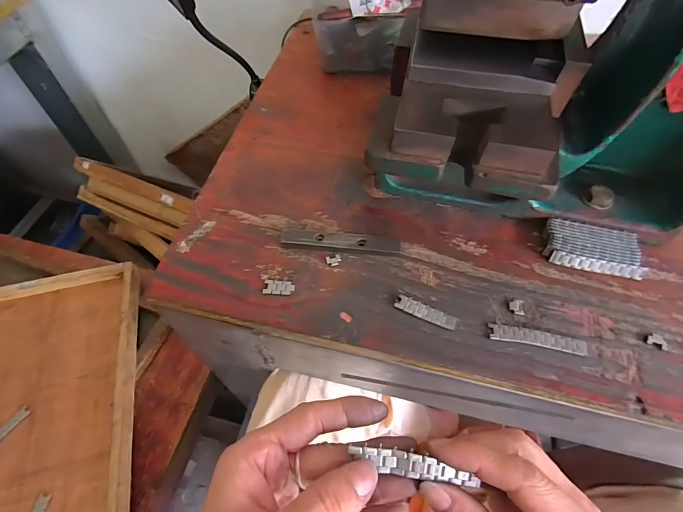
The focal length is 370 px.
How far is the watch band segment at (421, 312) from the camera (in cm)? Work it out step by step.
Edges: (395, 299), (456, 327)
True size ≈ 5.1 cm
Size in the image = √((456 − 395)² + (327 − 299)²) = 67 px
Distance from the camera = focal length × true size / size in the image = 370 × 5.1 / 67 = 28.2 cm
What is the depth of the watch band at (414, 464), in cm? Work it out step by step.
Edges: (349, 454), (480, 481)
True size ≈ 6.5 cm
Size in the image = √((480 − 349)² + (481 − 454)²) = 134 px
Distance from the camera = focal length × true size / size in the image = 370 × 6.5 / 134 = 17.9 cm
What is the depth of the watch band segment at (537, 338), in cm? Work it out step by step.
Edges: (489, 330), (588, 348)
True size ≈ 7.4 cm
Size in the image = √((588 − 489)² + (348 − 330)²) = 101 px
Distance from the camera = focal length × true size / size in the image = 370 × 7.4 / 101 = 27.1 cm
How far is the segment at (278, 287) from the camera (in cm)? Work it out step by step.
Edges: (263, 287), (294, 289)
True size ≈ 2.5 cm
Size in the image = √((294 − 263)² + (289 − 287)²) = 31 px
Distance from the camera = focal length × true size / size in the image = 370 × 2.5 / 31 = 29.8 cm
